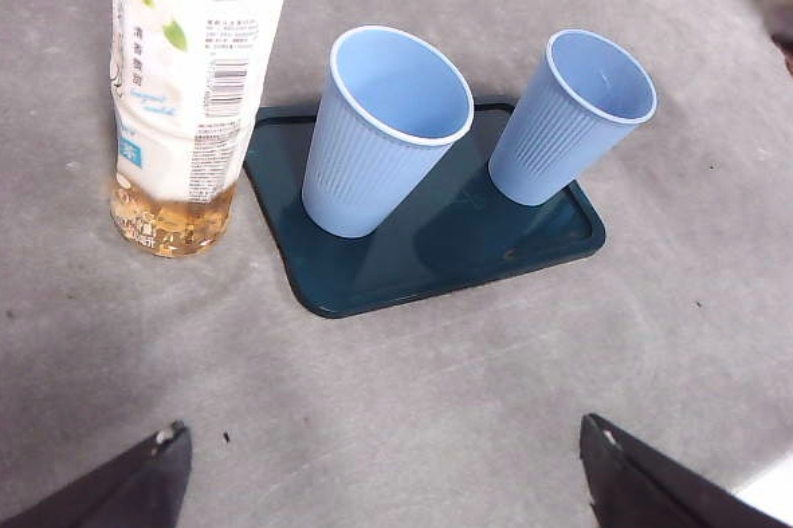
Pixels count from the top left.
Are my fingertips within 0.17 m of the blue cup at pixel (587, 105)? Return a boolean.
False
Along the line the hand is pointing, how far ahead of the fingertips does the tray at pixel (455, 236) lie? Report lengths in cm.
The tray at pixel (455, 236): 31.2 cm.
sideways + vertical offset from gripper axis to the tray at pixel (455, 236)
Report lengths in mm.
The gripper should go 47 mm to the right and 44 mm down.
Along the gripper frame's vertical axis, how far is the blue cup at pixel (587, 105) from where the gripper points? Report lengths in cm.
You'd move 4.6 cm up.
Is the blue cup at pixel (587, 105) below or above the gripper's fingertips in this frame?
The blue cup at pixel (587, 105) appears above the gripper's fingertips in the frame.
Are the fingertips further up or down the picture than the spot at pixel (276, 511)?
The fingertips are further up in the picture.
